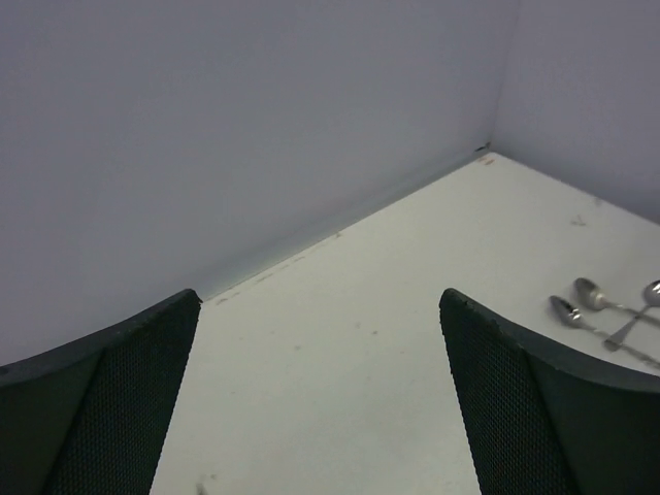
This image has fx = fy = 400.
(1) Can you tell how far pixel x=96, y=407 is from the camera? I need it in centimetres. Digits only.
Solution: 8.7
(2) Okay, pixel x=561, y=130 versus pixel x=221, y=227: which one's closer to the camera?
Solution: pixel x=221, y=227
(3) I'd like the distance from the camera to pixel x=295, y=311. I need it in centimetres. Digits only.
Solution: 59.2
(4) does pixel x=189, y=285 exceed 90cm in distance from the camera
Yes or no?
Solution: No
